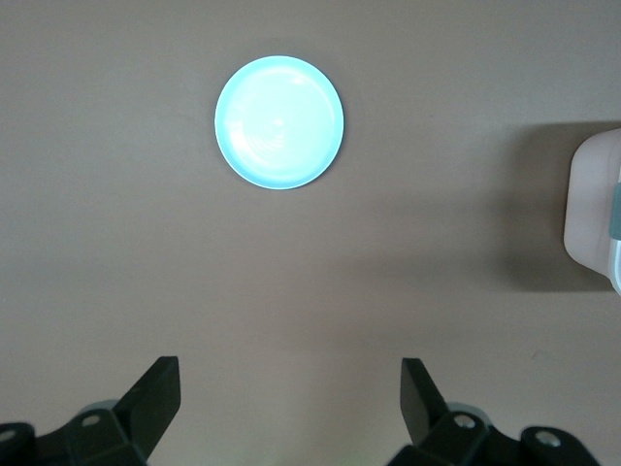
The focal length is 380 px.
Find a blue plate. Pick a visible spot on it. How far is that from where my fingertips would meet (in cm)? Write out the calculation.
Where the fingertips would meet: at (289, 379), depth ≈ 16.4 cm
Blue plate: at (278, 109), depth ≈ 54.8 cm
Forward = object depth − fingertip depth = 54.8 − 16.4 = 38.4 cm
Right of the fingertips ≈ -4.0 cm
Down from the fingertips ≈ -24.9 cm
Distance = √(forward² + right² + down²) = √(38.4² + (-4.0)² + (-24.9)²) = 45.9 cm
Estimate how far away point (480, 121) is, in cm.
54.9
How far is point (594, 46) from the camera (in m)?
0.526
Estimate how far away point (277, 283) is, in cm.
60.3
